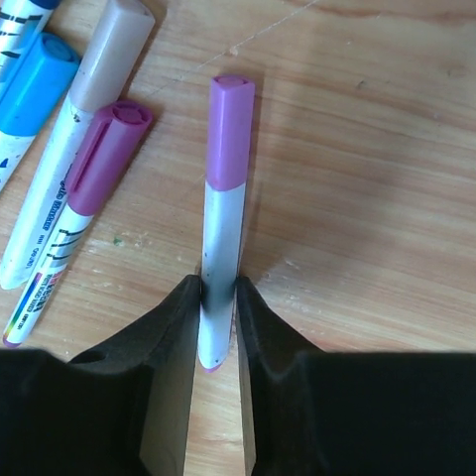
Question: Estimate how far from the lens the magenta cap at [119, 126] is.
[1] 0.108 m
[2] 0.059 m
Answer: [1] 0.108 m

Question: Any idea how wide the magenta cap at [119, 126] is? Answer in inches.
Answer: 0.6 in.

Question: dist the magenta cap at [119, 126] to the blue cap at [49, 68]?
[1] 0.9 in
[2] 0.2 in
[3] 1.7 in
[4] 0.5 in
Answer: [1] 0.9 in

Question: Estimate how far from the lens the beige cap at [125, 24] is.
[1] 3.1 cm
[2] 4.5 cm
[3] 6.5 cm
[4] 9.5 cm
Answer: [4] 9.5 cm

